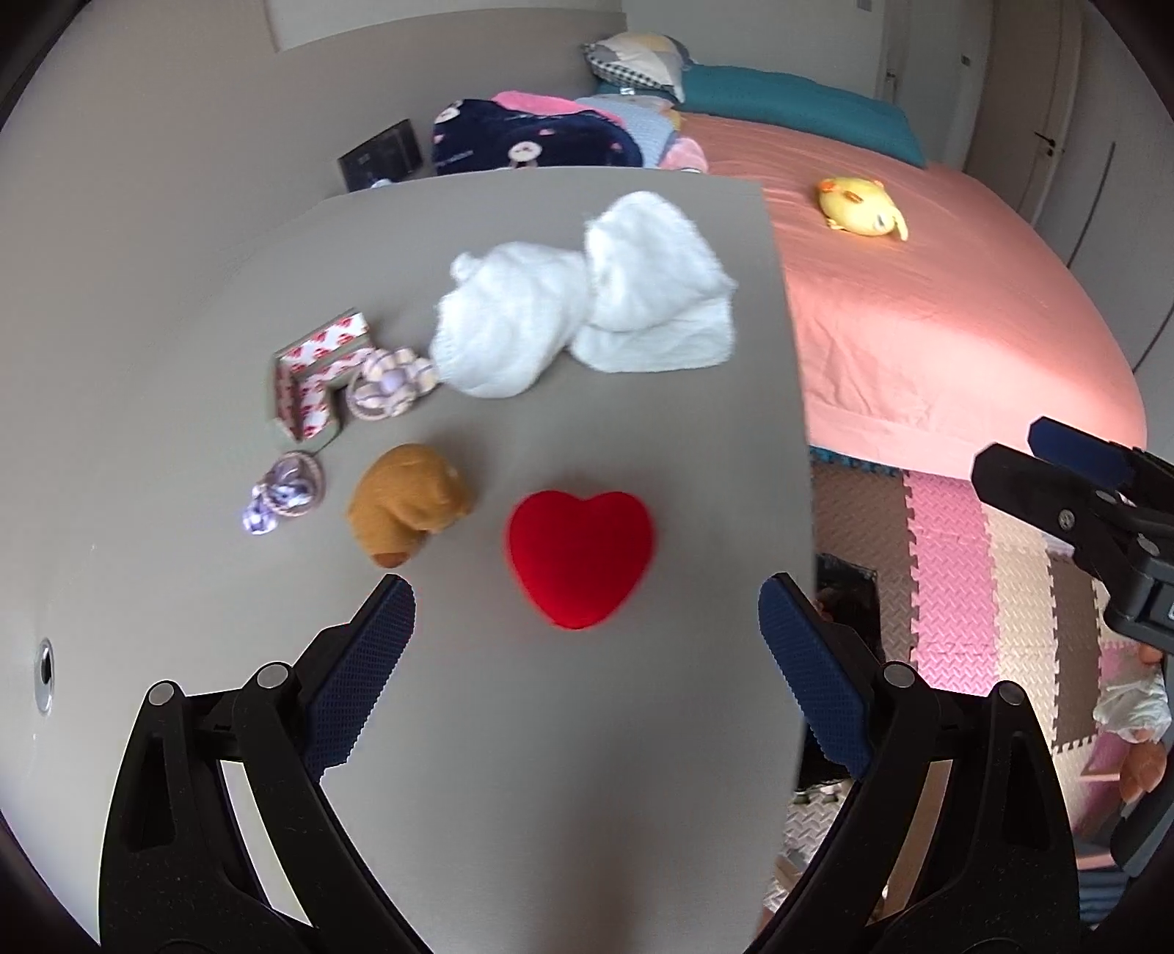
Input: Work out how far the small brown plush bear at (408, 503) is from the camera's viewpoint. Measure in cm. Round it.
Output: 14 centimetres
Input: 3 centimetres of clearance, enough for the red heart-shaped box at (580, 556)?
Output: nope
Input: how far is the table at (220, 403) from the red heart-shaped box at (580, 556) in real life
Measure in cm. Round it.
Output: 26 centimetres
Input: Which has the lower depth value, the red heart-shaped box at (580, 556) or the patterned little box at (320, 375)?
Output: the red heart-shaped box
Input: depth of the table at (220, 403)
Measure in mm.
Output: 222 millimetres
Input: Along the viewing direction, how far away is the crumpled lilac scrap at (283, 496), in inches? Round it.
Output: 6 inches
